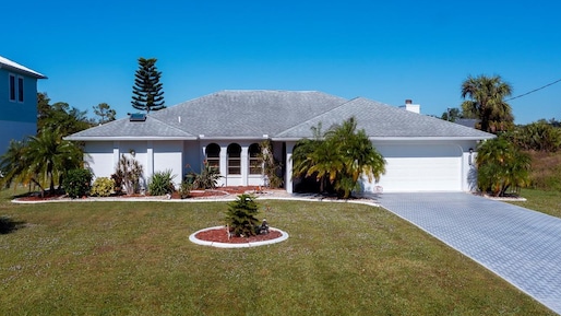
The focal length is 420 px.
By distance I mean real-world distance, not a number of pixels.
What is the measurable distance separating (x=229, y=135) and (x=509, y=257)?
13.3 m

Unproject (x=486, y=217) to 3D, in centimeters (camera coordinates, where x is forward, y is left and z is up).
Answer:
(1391, -678, -194)

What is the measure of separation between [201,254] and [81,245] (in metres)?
3.21

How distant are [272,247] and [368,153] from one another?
23.8 ft

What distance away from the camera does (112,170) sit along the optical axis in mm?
18273

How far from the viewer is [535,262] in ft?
30.5

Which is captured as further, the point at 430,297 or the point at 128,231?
the point at 128,231

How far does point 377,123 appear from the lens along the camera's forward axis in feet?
64.5

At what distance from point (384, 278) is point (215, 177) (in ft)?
42.2

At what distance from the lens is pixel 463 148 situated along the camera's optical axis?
19.2m

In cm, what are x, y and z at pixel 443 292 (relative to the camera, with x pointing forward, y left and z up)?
(758, -293, -241)

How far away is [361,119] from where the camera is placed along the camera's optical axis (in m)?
19.9

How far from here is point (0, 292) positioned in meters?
7.47

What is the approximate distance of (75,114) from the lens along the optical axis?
135 ft

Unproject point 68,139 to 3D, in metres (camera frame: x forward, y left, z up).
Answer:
(17.77, 8.98, 0.78)

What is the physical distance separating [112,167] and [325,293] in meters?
13.6

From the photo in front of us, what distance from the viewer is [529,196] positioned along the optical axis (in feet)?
63.7

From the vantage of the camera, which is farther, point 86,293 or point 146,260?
point 146,260

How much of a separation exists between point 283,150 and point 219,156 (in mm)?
3111

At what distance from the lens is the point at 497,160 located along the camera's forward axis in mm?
17407

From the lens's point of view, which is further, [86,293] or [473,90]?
[473,90]

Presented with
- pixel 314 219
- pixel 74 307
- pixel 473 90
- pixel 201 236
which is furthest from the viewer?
pixel 473 90

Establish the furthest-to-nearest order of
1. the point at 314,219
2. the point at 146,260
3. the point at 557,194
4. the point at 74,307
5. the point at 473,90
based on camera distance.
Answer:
the point at 473,90, the point at 557,194, the point at 314,219, the point at 146,260, the point at 74,307
